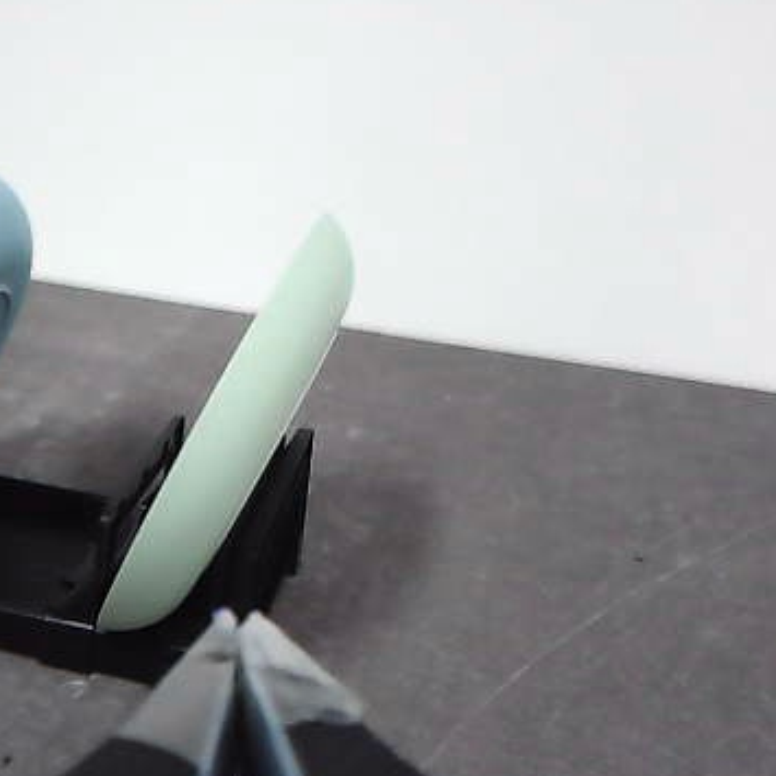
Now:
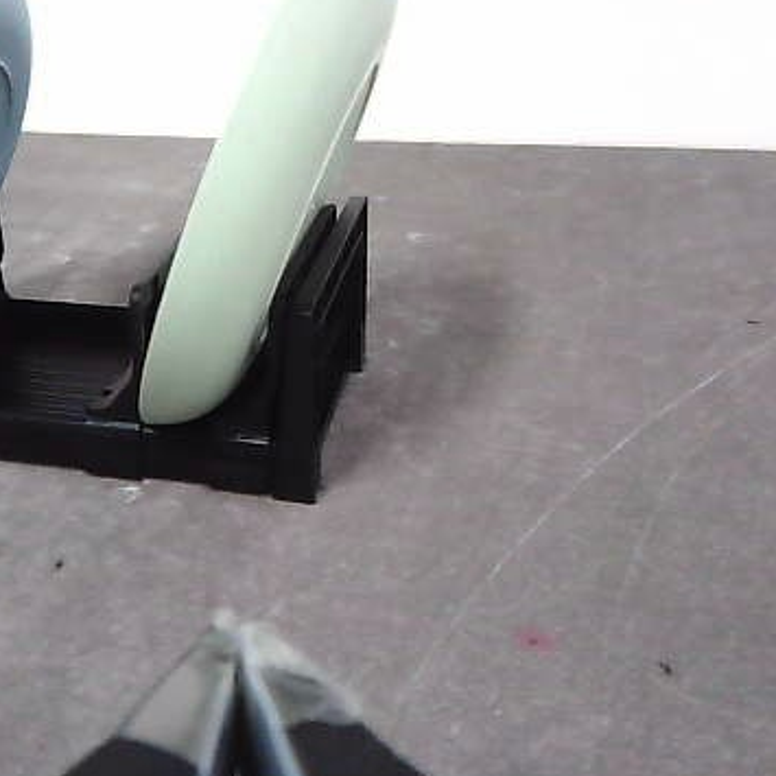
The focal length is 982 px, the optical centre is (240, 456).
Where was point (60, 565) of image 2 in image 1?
[8, 760]
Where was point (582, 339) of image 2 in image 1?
[492, 562]
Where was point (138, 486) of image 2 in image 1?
[86, 680]
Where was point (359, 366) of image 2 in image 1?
[294, 569]
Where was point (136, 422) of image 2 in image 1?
[91, 625]
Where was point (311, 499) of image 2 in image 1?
hidden
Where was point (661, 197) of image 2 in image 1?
[574, 417]
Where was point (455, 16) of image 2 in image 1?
[407, 228]
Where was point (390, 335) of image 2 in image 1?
[324, 539]
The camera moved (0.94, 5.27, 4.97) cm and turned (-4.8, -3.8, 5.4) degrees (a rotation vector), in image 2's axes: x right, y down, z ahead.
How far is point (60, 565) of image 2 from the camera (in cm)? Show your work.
In image 1: (8, 760)
Lens distortion: small
With the camera's turn undone = (8, 760) rotated by (4.8, 3.8, -5.4) degrees = (105, 685)
Disparity in y = 685 − 565 = 120 px
Pixels from centre = 685 − 456 = 229 px
Depth = (focal length × move down − pixels from centre × move ahead) ÷ disparity = (982 × 5.27 − 229 × 4.97) ÷ 120 = (5175.14 − 1138.13) ÷ 120 = 4037.01 ÷ 120 = 33.6 cm
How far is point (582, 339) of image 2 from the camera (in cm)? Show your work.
In image 1: (492, 562)
Lens distortion: small
With the camera's turn undone = (492, 562) rotated by (4.8, 3.8, -5.4) degrees = (567, 453)
Disparity in y = 453 − 339 = 114 px
Pixels from centre = 453 − 456 = -3 px
Depth = (focal length × move down − pixels from centre × move ahead) ÷ disparity = (982 × 5.27 − (-3) × 4.97) ÷ 114 = (5175.14 − (-14.91)) ÷ 114 = 5190.05 ÷ 114 = 45.5 cm
